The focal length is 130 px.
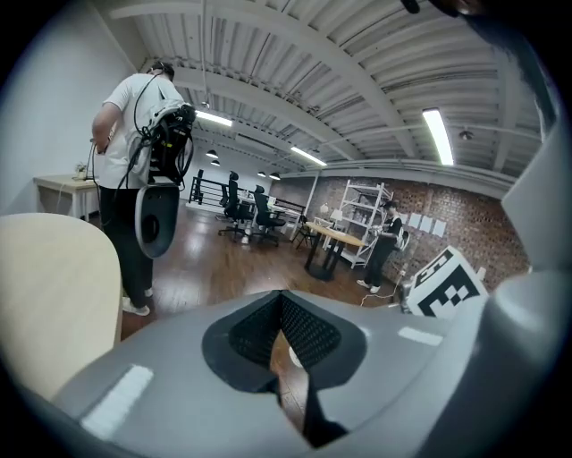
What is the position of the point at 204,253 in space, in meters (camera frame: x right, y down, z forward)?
(-0.975, 0.338, 1.541)

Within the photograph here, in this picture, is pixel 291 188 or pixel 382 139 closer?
pixel 382 139

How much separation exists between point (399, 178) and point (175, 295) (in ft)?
12.55

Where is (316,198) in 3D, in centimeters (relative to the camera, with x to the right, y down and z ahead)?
(118.1, -97.0, 439.5)

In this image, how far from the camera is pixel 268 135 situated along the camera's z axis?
3292mm

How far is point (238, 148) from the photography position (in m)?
4.31

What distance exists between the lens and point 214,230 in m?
2.36

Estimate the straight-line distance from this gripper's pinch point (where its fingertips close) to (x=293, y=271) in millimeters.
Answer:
1802

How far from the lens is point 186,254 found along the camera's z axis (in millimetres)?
1384

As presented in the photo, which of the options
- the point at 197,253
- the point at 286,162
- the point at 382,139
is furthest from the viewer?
the point at 286,162

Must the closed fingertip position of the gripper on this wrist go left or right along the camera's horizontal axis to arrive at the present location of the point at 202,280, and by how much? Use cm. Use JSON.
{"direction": "left", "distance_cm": 75.3}

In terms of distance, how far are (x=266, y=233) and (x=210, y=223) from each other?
1223 mm

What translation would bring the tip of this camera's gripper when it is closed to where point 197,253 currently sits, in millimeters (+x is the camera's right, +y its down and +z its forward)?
(-1039, 277, 1376)

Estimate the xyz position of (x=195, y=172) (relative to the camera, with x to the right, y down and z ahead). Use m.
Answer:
(-3.157, -1.999, 4.226)

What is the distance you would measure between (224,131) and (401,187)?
16.422 feet

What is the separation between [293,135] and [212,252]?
10.968ft

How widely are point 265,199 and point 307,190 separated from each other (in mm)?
2487

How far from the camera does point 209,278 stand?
116.7 cm

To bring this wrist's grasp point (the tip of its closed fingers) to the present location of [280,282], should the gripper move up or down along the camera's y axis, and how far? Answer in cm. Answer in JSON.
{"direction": "down", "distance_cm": 58.6}

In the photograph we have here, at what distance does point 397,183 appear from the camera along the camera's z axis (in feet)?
7.26

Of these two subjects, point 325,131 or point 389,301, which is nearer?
point 389,301

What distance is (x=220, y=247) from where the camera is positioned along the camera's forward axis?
6.005ft

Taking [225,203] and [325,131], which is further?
[225,203]

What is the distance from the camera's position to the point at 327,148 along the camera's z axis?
314.2 centimetres

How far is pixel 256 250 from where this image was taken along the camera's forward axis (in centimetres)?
212.9

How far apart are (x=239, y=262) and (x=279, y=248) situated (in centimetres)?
101.4

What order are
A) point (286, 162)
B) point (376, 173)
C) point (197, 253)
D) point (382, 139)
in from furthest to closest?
point (286, 162)
point (376, 173)
point (382, 139)
point (197, 253)
